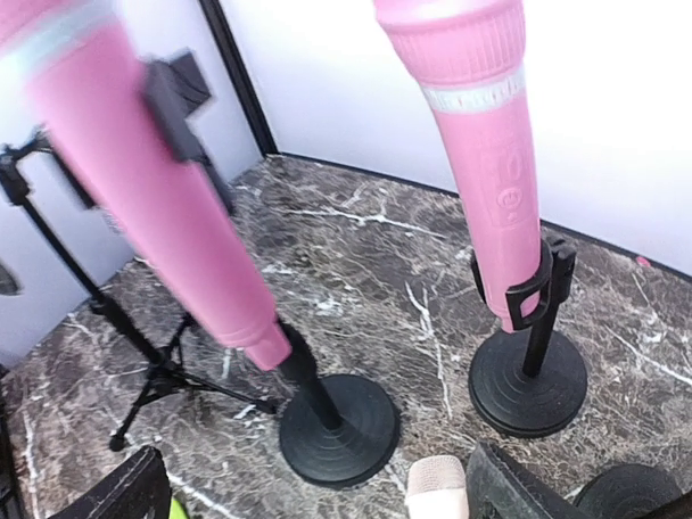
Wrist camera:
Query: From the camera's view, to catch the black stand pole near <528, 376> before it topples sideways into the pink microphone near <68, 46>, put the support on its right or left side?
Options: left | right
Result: left
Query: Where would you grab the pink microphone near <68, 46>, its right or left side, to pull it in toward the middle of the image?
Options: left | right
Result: right
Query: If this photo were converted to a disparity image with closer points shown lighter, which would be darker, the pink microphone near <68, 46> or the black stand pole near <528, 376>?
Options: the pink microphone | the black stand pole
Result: the black stand pole
